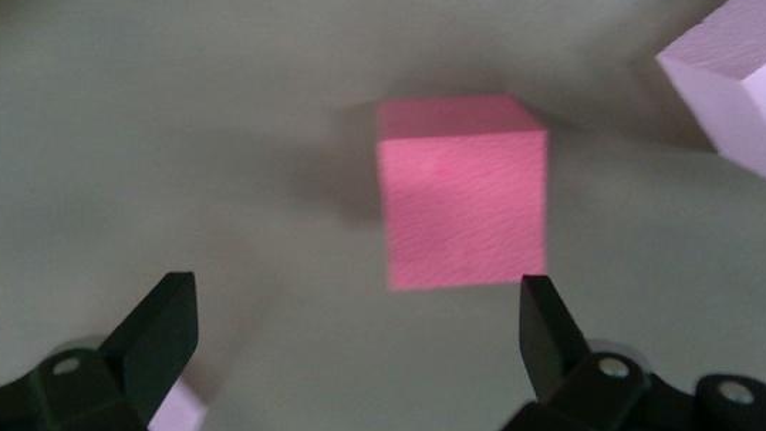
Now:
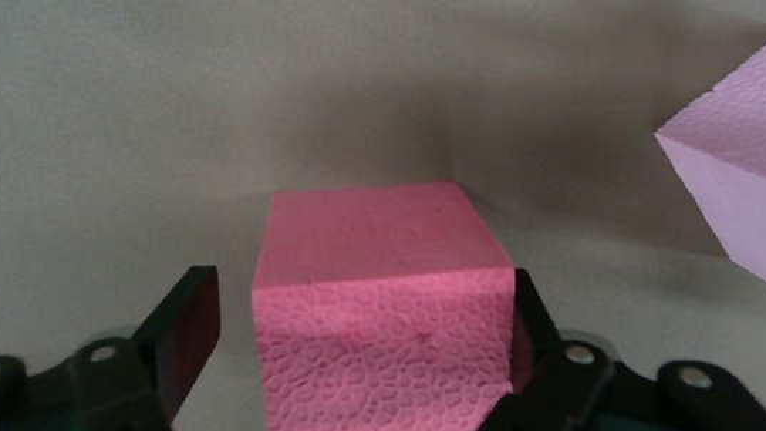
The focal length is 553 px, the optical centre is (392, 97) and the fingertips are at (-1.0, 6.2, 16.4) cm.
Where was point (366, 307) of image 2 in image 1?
[448, 155]
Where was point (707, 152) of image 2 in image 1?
[688, 65]
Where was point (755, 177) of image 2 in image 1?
[715, 76]
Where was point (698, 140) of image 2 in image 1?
[684, 57]
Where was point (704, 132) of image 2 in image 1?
[689, 52]
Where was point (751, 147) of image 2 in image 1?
[717, 57]
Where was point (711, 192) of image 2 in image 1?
[695, 97]
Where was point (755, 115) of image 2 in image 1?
[726, 36]
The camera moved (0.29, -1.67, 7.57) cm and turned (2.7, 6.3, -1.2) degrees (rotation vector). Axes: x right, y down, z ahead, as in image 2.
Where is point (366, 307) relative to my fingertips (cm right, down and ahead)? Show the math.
Same point in image 1: (448, 155)
Lens distortion: small
Corrected for the turn = (448, 155) rotated by (-2.7, -6.3, 1.2) degrees = (386, 182)
Shift in y = 182 - 307 = -125 px
Pixels from centre = 182 - 97 = 85 px
Depth = (focal length * move down - pixels from centre * move ahead) / shift = (553 * (-1.67) - 85 * 7.57) / (-125) = (-923.51 - 643.45) / (-125) = -1566.96 / (-125) = 12.5 cm
Right of the camera = (x - centre x) * depth / focal length = (366 - 392) * 12.5 / 553 = -0.6 cm
Down from the camera = (y - centre y) * depth / focal length = (307 - 97) * 12.5 / 553 = 4.7 cm
Offset = (right, down, depth) - fingertips = (-0.6, 4.7, 12.5) - (-1.0, 6.2, 16.4) = (0.4, -1.5, -3.9) cm
Between the fingers? maybe
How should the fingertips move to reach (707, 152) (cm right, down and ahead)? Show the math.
Same point in image 1: (688, 65)
Lens distortion: small
Corrected for the turn = (688, 65) rotated by (-2.7, -6.3, 1.2) degrees = (614, 97)
Shift in x = 614 - 707 = -93 px
Pixels from centre = 614 - 392 = 222 px
Depth = (focal length * move right - pixels from centre * move ahead) / shift = (553 * 0.29 - 222 * 7.57) / (-93) = (160.37 - 1680.54) / (-93) = -1520.17 / (-93) = 16.3 cm
Right of the camera = (x - centre x) * depth / focal length = (707 - 392) * 16.3 / 553 = 9.3 cm
Down from the camera = (y - centre y) * depth / focal length = (152 - 97) * 16.3 / 553 = 1.6 cm
Offset = (right, down, depth) - fingertips = (9.3, 1.6, 16.3) - (-1.0, 6.2, 16.4) = (10.3, -4.6, -0.1) cm
Between the fingers? no
